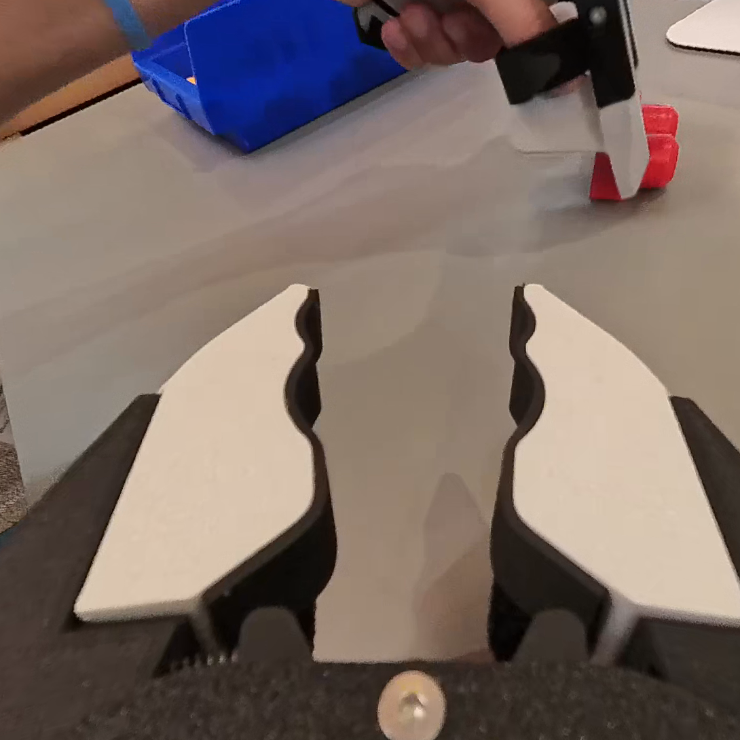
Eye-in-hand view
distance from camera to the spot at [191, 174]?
44.8 centimetres
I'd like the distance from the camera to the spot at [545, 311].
11.0 centimetres
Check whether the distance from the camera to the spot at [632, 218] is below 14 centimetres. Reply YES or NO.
NO
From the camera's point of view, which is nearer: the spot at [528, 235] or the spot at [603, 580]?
the spot at [603, 580]
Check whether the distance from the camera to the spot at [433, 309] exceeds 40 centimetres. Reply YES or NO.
NO
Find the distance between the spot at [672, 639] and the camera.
5.8 centimetres
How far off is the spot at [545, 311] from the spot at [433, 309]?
15.2 centimetres
